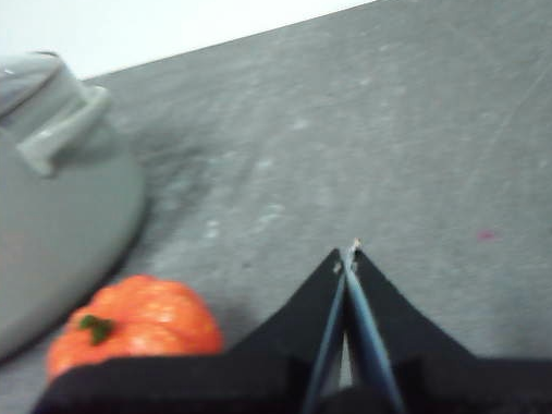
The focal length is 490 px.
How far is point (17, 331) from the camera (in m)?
0.301
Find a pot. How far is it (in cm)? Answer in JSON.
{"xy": [49, 202], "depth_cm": 30.5}
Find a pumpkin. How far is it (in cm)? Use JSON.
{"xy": [134, 329], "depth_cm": 23.7}
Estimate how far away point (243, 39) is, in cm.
76.6
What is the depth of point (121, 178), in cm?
36.2
